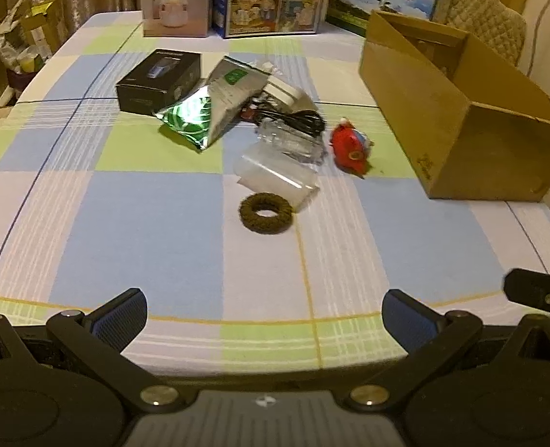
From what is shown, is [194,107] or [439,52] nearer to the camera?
[194,107]

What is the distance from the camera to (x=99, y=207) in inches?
12.95

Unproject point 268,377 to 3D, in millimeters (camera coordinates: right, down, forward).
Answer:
(-4, 114, 249)

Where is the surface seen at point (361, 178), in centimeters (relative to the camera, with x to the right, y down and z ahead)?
(10.1, -5.1, 40.7)

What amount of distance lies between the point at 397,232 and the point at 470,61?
44.6 cm

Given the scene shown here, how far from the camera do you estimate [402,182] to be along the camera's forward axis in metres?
0.412

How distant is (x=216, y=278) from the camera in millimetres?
295

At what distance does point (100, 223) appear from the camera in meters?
0.316

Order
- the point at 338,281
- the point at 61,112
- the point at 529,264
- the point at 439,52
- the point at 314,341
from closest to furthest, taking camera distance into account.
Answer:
the point at 314,341, the point at 338,281, the point at 529,264, the point at 61,112, the point at 439,52

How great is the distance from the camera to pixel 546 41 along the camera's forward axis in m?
0.748

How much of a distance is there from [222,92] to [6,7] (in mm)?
1274

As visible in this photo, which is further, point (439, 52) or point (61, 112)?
point (439, 52)

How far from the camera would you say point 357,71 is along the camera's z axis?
61.5 centimetres

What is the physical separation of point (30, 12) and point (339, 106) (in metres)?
1.150

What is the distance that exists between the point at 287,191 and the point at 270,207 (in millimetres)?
29

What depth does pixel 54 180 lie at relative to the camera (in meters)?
0.346

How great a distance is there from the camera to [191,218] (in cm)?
33.6

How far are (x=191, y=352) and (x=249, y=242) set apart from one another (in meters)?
0.116

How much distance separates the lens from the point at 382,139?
18.58 inches

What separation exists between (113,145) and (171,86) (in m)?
0.108

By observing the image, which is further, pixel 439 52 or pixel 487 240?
pixel 439 52

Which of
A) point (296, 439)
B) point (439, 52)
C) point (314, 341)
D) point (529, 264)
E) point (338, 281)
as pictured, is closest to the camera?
point (296, 439)

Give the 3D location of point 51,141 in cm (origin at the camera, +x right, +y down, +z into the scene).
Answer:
(-28.8, -10.3, 39.2)
